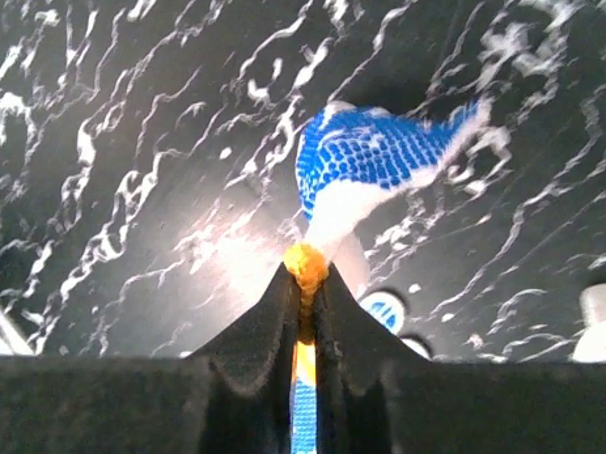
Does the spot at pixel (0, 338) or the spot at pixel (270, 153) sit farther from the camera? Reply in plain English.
Comparing the spot at pixel (270, 153) and the spot at pixel (0, 338), the more distant object is the spot at pixel (0, 338).
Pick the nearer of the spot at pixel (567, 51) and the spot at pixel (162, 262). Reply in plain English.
Looking at the spot at pixel (567, 51) and the spot at pixel (162, 262), the camera sits closer to the spot at pixel (567, 51).
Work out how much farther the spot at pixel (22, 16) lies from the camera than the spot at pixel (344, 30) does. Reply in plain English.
The depth of the spot at pixel (22, 16) exceeds that of the spot at pixel (344, 30) by 3.4 inches.
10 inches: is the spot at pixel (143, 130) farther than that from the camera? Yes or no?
yes
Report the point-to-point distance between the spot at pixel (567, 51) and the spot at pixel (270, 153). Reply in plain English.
The straight-line distance between the spot at pixel (567, 51) and the spot at pixel (270, 153) is 7.4 inches.
